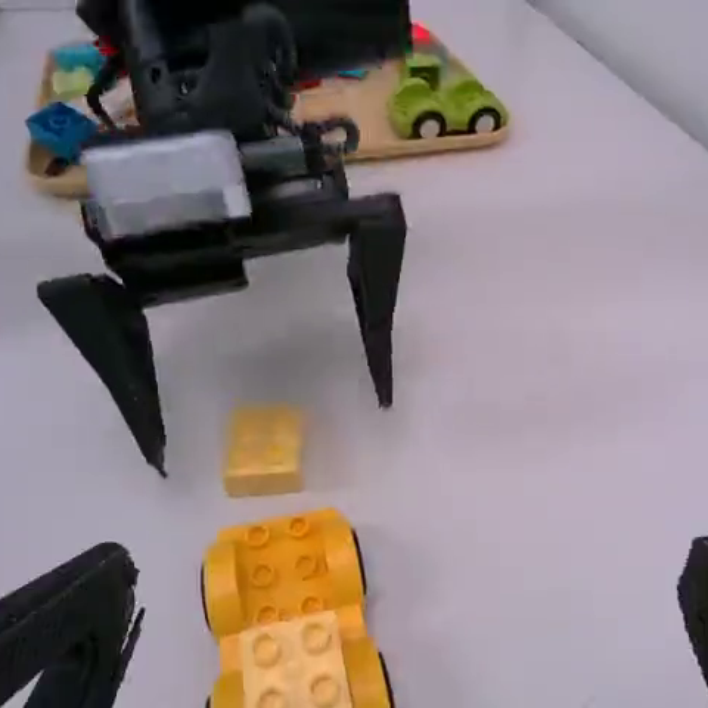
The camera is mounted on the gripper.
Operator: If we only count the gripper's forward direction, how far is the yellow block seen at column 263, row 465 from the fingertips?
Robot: about 13.9 cm
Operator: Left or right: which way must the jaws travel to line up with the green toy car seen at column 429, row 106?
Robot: right
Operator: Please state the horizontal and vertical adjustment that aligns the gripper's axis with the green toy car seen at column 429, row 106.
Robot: right by 1.5 cm and up by 5.4 cm
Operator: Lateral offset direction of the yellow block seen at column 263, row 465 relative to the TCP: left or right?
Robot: left
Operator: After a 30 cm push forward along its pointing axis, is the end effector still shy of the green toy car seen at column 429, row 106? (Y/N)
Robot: Y
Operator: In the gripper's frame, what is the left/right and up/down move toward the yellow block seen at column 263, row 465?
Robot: left by 6.5 cm and down by 8.0 cm
